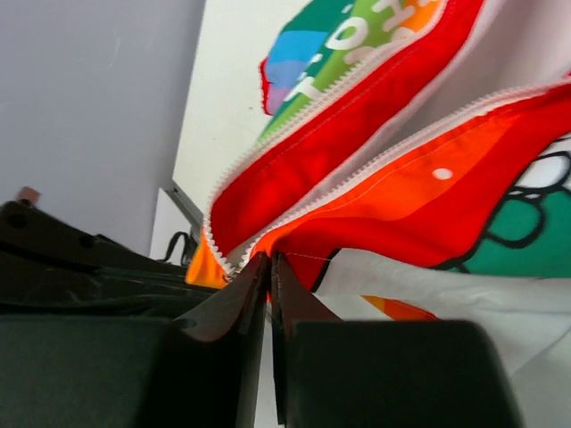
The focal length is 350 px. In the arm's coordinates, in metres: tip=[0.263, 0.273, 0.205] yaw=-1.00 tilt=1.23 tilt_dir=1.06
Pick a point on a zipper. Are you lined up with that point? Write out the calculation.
Zipper: pixel (492, 102)
Going straight down, the gripper lands at: (464, 256)
Gap right in the picture ≈ 0.035 m
Gap up in the picture ≈ 0.099 m
Picture right, in the arm's axes = (cos(yaw), sin(yaw)) = (cos(-1.00), sin(-1.00)) = (0.540, -0.841)
Picture up, in the arm's axes = (-sin(yaw), cos(yaw)) = (0.841, 0.540)
Move = gap right × picture right + gap up × picture up = 0.035 × (0.540, -0.841) + 0.099 × (0.841, 0.540) = (0.102, 0.024) m
New position = tip + move = (0.263, 0.273) + (0.102, 0.024) = (0.365, 0.297) m
Length of the move = √(0.102² + 0.024²) = 0.105 m
Lined up (within 0.02 m)? 0.105 ≥ 0.02, so no
